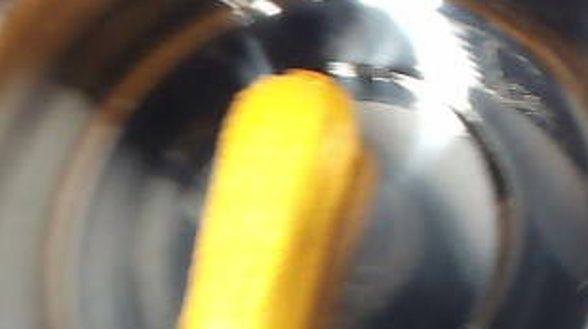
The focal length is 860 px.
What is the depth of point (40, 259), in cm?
30.2
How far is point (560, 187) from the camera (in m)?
0.28
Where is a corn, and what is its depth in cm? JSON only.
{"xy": [273, 238], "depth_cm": 23.8}
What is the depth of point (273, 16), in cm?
31.0
